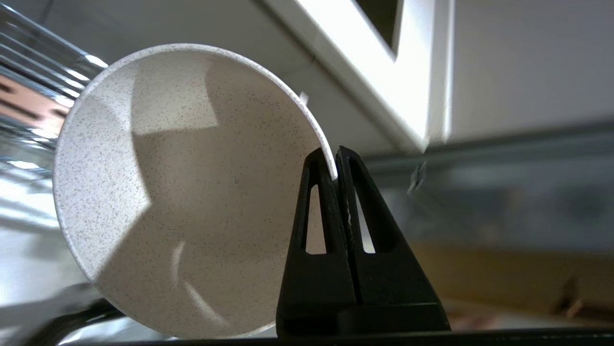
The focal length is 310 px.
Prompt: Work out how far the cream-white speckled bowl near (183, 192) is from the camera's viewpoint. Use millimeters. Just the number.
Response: 184

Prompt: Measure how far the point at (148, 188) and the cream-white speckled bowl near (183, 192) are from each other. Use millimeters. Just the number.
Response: 19

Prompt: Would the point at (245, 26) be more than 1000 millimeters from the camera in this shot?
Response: No.

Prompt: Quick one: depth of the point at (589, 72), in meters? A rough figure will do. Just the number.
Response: 0.50

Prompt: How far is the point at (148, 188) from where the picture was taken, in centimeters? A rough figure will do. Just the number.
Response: 18

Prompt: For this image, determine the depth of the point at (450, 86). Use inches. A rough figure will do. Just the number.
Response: 26

